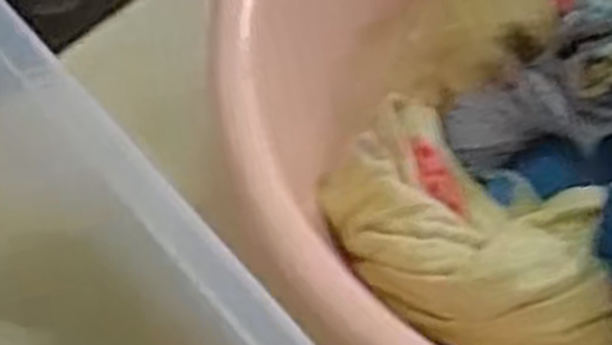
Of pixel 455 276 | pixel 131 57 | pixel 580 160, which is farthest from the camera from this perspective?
pixel 131 57

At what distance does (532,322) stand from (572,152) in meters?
0.12

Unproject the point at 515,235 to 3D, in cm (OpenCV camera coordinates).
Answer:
(12.5, 3.8, 62.9)

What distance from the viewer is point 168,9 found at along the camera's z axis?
34.68 inches

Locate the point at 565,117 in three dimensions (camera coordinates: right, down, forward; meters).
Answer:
(0.165, -0.035, 0.667)

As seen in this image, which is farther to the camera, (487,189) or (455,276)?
(487,189)

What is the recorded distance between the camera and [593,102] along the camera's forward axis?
65.9 centimetres

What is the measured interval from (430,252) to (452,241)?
1.5 cm

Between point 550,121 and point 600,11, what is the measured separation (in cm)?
7.5

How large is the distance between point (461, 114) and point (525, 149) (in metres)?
0.05

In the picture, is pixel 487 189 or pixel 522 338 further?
pixel 487 189

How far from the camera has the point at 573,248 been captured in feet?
2.04

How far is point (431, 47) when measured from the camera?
2.562 ft

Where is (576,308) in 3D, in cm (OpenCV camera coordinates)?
(15.8, 7.9, 61.1)

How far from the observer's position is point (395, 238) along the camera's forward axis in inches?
25.11

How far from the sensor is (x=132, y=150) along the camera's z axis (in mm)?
477

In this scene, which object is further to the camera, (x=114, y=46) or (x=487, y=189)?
(x=114, y=46)

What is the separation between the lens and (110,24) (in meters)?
0.88

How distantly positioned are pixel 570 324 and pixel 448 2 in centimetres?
27.2

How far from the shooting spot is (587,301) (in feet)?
2.01

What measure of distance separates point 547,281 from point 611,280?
0.154 feet

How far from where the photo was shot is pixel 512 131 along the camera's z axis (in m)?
0.68

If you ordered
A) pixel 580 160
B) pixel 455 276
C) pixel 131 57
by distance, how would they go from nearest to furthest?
pixel 455 276
pixel 580 160
pixel 131 57
